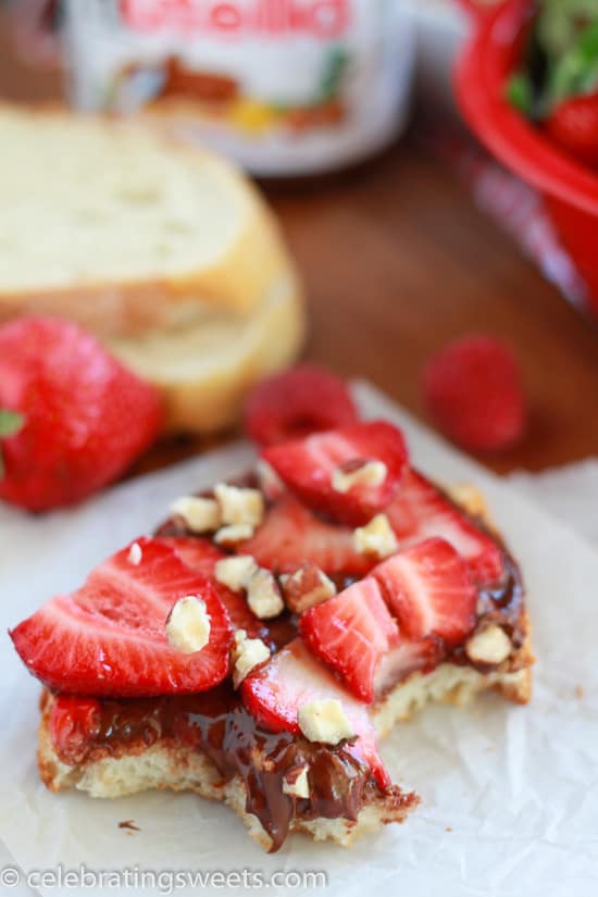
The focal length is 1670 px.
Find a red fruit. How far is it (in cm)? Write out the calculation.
Position in the image: (125, 631)
Edges: (16, 648), (227, 615)
Size in the image = sqrt((227 - 16)**2 + (648 - 615)**2) = 214 px
Physical size ~ 4.0 cm
Depth = focal length * physical size / size in the image = 1670 * 4.0 / 214 = 31.2 cm
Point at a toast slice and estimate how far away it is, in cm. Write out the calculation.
Position in the image: (238, 786)
Edges: (55, 790), (530, 686)
Size in the image = sqrt((530 - 55)**2 + (790 - 686)**2) = 486 px
Physical size ~ 9.1 cm
Depth = focal length * physical size / size in the image = 1670 * 9.1 / 486 = 31.3 cm
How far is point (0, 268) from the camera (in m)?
0.409
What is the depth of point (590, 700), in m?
0.334
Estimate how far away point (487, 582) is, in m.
0.333
